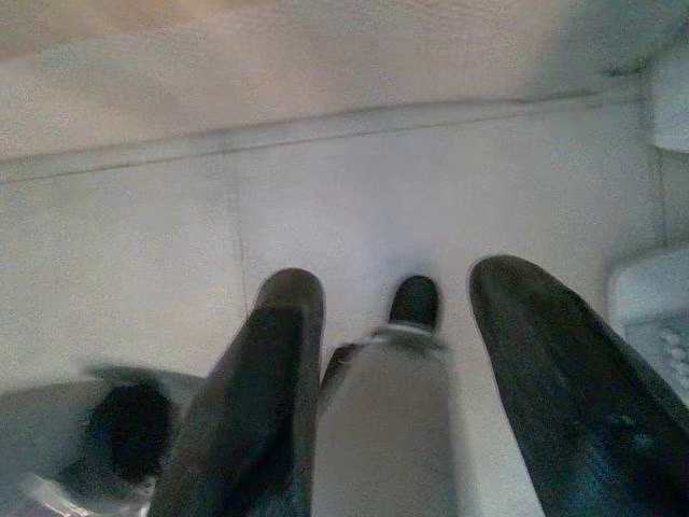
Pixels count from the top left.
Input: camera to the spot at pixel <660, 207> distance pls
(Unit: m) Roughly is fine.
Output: 0.57 m
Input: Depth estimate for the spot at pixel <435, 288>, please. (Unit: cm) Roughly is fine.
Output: 61 cm
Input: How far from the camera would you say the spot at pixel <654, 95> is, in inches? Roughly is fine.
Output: 21 in
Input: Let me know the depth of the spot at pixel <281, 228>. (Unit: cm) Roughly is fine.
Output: 66 cm
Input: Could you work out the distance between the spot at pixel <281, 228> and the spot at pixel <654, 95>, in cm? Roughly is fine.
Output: 52 cm
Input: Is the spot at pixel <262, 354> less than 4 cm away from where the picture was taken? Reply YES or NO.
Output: NO
